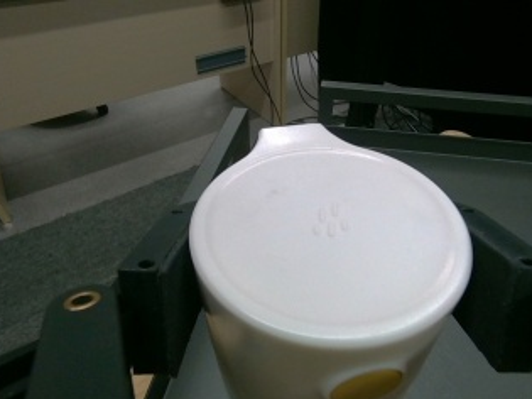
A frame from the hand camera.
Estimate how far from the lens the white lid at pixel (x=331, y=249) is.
75 mm

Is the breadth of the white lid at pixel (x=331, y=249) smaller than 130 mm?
yes

